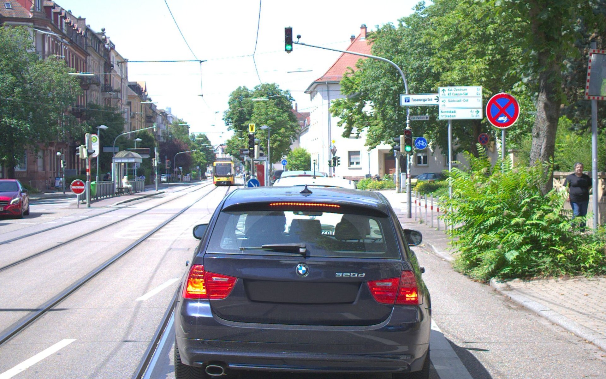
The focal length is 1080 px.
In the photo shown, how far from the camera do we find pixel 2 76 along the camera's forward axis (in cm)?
6805

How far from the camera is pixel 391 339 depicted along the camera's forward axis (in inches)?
263

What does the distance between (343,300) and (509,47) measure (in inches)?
1487

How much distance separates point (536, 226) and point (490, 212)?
1.53m

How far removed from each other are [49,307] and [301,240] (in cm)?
571

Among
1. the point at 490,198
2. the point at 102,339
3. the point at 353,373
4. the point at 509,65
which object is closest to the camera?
the point at 353,373

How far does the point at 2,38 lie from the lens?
262ft

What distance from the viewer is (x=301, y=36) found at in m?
36.9

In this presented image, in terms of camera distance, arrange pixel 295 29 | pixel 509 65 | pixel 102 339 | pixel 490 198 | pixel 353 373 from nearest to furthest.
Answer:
pixel 353 373, pixel 102 339, pixel 490 198, pixel 295 29, pixel 509 65

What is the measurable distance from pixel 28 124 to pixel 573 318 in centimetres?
6555

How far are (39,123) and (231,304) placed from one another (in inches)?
2798

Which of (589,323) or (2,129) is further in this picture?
(2,129)

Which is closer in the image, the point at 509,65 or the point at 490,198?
the point at 490,198

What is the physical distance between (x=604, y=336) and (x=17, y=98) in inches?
2825

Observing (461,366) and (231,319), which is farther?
(461,366)

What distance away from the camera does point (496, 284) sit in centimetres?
1606

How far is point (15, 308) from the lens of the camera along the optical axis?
12.4 meters

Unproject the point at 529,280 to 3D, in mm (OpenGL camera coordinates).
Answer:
(3307, -1367, -15633)

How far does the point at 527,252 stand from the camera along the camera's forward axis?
15984 millimetres

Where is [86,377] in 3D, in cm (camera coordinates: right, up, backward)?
(-161, -143, -812)

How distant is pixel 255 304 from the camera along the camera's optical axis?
22.4 ft

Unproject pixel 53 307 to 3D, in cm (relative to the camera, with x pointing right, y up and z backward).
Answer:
(-286, -139, -1249)

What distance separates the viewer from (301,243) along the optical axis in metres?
7.58
